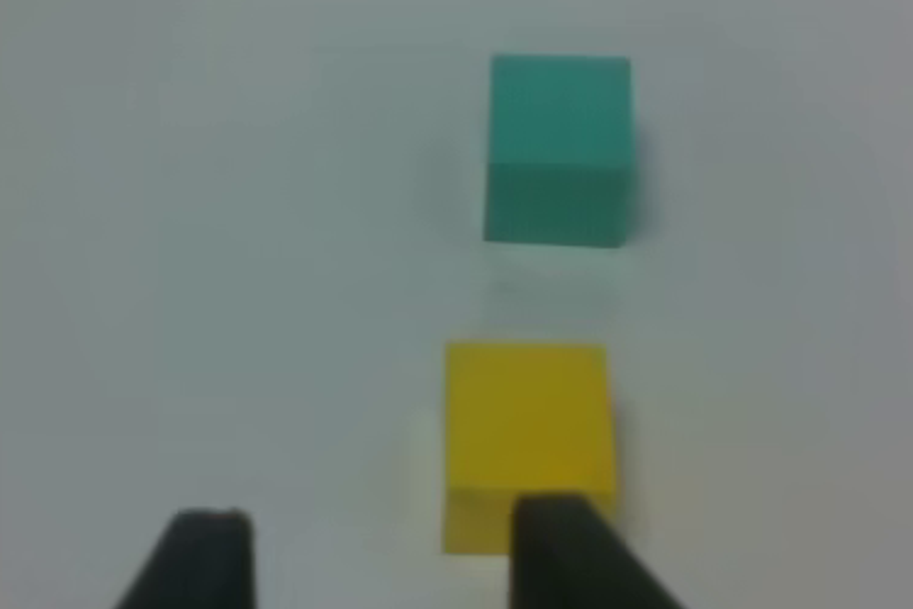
Operator: Current distance from fingertips to the yellow cube at pixel x=527, y=432?
Robot: 0.247 metres
Operator: How far into the scene is the teal cube at pixel x=558, y=149, counting from the camera?
Robot: 0.409 metres
Operator: What's the horizontal offset of the teal cube at pixel x=558, y=149 from the tool tip in this view?
Robot: 0.072 metres right
